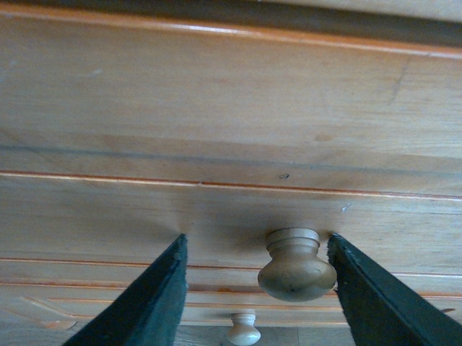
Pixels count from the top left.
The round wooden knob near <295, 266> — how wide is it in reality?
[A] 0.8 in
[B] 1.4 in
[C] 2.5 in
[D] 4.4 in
[A]
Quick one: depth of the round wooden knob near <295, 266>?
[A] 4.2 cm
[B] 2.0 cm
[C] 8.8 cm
[C]
